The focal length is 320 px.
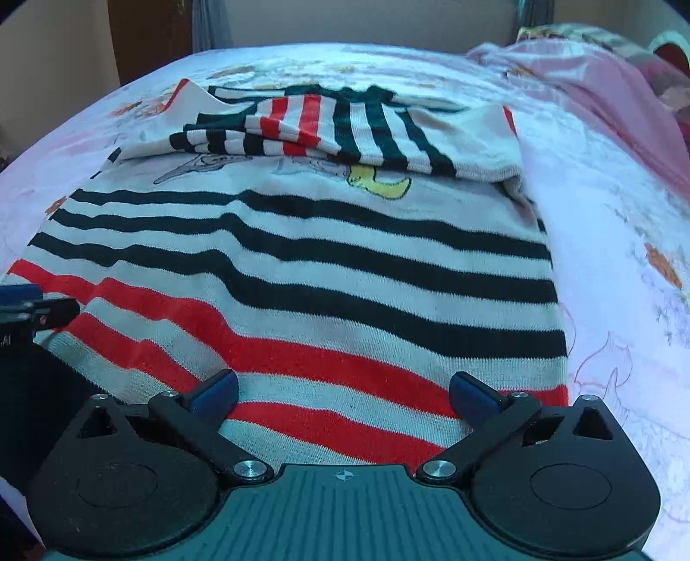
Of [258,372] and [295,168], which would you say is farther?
[295,168]

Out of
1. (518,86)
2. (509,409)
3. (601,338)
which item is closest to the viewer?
(509,409)

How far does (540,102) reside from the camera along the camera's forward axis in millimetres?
489

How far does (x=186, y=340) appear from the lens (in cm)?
14.0

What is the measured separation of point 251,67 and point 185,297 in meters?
0.714

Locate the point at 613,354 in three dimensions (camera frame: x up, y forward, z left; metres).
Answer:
(-0.035, 0.144, -0.167)

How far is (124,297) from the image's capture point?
0.159m

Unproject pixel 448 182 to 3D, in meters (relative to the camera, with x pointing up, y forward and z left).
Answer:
(0.090, 0.231, -0.083)

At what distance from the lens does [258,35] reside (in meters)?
1.434

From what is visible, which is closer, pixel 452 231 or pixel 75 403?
pixel 75 403

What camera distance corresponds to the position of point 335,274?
0.583 ft

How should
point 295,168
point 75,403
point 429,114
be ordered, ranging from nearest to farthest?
point 75,403 < point 295,168 < point 429,114

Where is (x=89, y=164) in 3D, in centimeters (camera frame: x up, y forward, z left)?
(18.4, 31.4, 34.9)

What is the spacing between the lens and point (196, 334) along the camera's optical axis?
0.144 meters

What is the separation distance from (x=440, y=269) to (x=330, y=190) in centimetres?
9.7

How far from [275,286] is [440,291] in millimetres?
90

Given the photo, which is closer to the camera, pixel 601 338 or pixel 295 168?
pixel 601 338

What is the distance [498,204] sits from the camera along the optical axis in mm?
217

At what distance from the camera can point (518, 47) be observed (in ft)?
2.070

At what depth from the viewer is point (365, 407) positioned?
129 mm

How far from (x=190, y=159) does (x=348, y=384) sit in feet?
0.874

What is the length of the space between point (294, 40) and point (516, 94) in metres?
1.592

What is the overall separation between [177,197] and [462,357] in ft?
0.770
